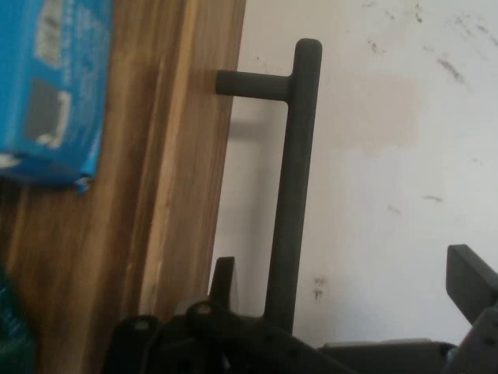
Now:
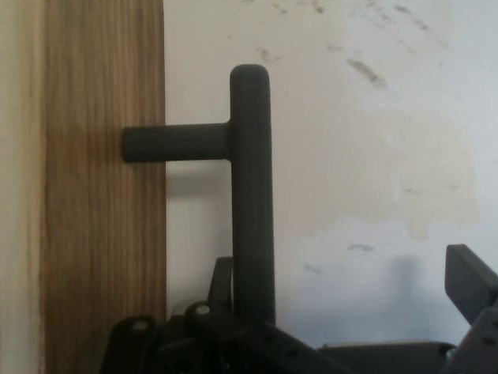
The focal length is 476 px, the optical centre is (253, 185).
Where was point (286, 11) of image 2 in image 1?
[394, 17]
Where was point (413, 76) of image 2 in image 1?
[485, 77]
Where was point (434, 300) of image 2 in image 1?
[482, 243]
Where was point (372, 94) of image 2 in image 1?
[453, 87]
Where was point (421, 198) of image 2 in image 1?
[481, 167]
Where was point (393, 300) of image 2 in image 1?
[451, 239]
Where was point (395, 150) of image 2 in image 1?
[466, 130]
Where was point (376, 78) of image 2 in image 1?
[458, 75]
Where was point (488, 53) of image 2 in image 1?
out of view
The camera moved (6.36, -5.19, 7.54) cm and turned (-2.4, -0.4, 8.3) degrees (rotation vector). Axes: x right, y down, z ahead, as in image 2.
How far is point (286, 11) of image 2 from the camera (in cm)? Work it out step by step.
In image 1: (394, 17)
Lens distortion: small
Corrected for the turn = (394, 17) rotated by (2.4, 0.4, -8.3) degrees = (372, -25)
Disparity in x = 372 - 286 = 86 px
Pixels from centre = 372 - 253 = 119 px
Depth = (focal length × move right - pixels from centre × move ahead) / disparity = (476 × 6.36 - 119 × 7.54) / 86 = (3027.36 - 897.26) / 86 = 2130.1 / 86 = 24.8 cm
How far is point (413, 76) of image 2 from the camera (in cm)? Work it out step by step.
In image 1: (485, 77)
Lens distortion: small
Corrected for the turn = (485, 77) rotated by (2.4, 0.4, -8.3) degrees = (472, 22)
Disparity in x = 472 - 413 = 59 px
Pixels from centre = 472 - 253 = 219 px
Depth = (focal length × move right - pixels from centre × move ahead) / disparity = (476 × 6.36 - 219 × 7.54) / 59 = (3027.36 - 1651.26) / 59 = 1376.1 / 59 = 23.3 cm
